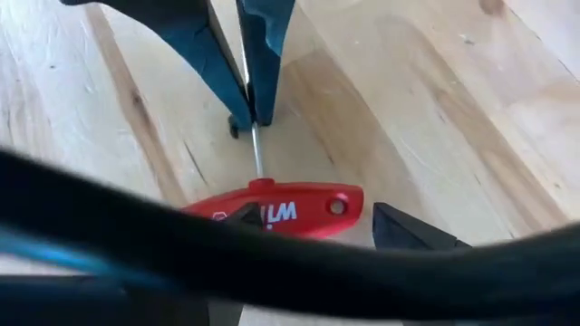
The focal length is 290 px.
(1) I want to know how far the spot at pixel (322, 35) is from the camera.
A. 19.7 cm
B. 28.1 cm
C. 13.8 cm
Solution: C
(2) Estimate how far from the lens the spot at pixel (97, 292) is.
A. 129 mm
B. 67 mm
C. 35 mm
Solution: C
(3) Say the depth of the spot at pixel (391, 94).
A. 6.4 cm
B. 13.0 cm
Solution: B
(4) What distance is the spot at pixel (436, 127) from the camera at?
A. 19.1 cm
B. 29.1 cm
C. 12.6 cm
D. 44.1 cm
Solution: C
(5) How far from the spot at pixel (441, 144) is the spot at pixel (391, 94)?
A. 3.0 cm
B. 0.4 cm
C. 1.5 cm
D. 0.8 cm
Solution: A
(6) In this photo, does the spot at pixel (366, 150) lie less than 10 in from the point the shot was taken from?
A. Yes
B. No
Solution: A
